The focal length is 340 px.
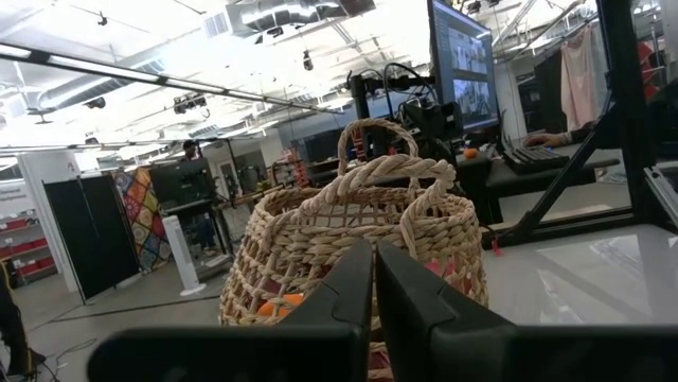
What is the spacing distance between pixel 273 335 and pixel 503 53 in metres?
5.345

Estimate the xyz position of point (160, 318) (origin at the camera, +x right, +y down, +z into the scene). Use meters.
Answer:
(-1.517, 1.041, 2.846)

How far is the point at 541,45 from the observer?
14.607ft

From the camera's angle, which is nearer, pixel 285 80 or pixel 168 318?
pixel 168 318

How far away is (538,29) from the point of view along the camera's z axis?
14.493ft

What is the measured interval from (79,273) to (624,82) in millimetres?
4946

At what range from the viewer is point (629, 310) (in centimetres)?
34.0

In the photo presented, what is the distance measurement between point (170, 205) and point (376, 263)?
4.088 m

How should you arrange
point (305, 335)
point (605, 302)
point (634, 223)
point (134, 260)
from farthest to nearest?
point (134, 260) > point (634, 223) > point (605, 302) > point (305, 335)

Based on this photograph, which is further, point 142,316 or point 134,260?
point 134,260

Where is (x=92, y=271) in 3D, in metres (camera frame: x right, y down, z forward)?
(-2.940, 0.906, 4.005)

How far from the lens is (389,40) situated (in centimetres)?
488.0

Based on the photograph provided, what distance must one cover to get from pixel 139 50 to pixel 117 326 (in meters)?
2.842

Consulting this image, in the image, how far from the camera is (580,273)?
0.423 m

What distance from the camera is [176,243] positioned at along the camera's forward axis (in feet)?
11.292

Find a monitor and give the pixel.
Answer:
(466,64)

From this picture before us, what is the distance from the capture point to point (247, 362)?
0.036m

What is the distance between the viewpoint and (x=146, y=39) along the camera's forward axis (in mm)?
3718
